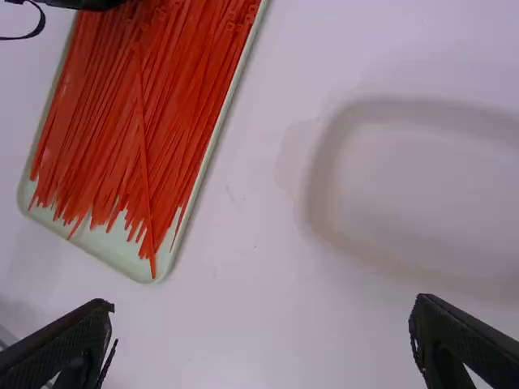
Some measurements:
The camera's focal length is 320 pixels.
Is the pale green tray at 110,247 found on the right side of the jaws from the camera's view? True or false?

False

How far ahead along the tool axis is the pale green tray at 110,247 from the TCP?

Looks like 23.7 cm.

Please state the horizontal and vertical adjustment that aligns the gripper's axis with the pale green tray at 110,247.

Move 17.7 cm left and 14.1 cm down.

